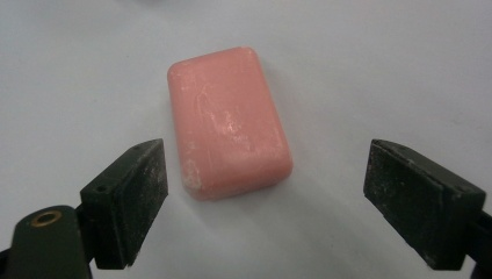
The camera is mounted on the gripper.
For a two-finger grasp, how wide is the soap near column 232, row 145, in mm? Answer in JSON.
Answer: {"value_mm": 49}
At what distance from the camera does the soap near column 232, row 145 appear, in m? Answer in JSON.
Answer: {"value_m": 0.116}
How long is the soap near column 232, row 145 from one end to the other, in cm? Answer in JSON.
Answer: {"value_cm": 7.5}
